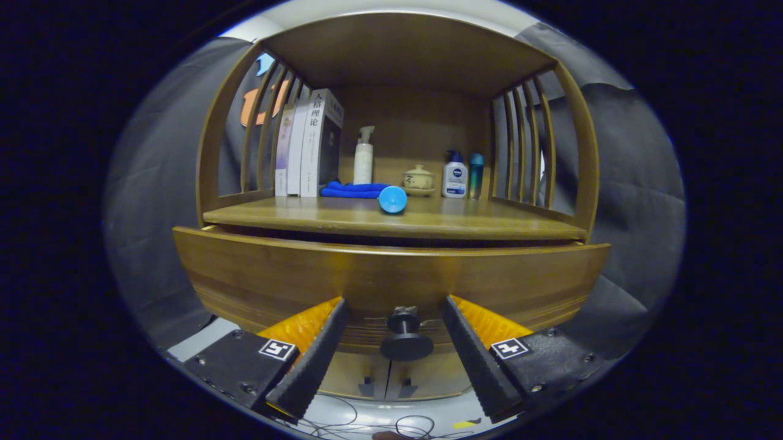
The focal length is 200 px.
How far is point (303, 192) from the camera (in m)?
0.368
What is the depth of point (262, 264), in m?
0.137
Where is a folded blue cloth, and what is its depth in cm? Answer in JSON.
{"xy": [352, 190], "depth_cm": 37.9}
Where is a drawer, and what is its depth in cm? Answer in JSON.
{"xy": [293, 278], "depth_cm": 14.0}
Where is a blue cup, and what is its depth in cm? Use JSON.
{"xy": [393, 200], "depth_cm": 21.8}
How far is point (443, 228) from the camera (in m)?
0.164
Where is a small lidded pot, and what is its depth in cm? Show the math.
Pixel: (419, 178)
Endpoints: (402, 181), (433, 180)
Size in the image = √((433 - 402)² + (181 - 180)²) = 31 px
Real size ≈ 7.4 cm
Distance from the camera = focal length · real size / size in the image = 200 · 7.4 / 31 = 47.7 cm
